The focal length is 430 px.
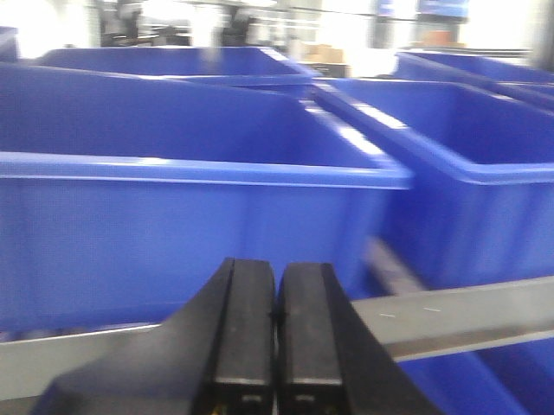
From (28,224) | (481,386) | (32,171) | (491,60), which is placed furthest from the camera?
(491,60)

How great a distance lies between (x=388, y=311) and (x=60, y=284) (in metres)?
0.332

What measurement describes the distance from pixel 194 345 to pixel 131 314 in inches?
14.17

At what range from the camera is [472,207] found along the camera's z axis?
455mm

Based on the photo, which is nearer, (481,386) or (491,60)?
(481,386)

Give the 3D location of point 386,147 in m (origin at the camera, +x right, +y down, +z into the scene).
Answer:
(0.159, -0.055, 0.569)

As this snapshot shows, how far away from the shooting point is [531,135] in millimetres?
744

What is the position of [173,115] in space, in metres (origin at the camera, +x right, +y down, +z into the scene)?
(-0.145, -0.114, 0.663)

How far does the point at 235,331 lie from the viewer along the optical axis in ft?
0.284

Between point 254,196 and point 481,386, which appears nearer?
point 254,196

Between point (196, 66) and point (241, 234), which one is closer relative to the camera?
point (241, 234)

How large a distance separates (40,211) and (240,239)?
0.168 meters

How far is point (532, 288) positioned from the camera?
0.520 meters

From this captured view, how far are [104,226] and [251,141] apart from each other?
388mm

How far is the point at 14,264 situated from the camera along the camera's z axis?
0.353m

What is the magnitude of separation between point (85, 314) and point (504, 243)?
17.64 inches

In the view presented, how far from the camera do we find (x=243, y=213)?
1.275 ft

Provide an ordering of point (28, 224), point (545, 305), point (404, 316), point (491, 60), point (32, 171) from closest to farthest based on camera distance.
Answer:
point (32, 171), point (28, 224), point (404, 316), point (545, 305), point (491, 60)

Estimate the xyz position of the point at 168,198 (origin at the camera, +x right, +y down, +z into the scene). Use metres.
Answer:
(-0.083, 0.008, 0.361)

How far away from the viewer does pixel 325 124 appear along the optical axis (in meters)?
0.574

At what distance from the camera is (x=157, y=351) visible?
7.4 centimetres

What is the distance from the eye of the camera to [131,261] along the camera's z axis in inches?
14.98

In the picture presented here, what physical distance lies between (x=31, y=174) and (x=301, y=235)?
0.781 ft
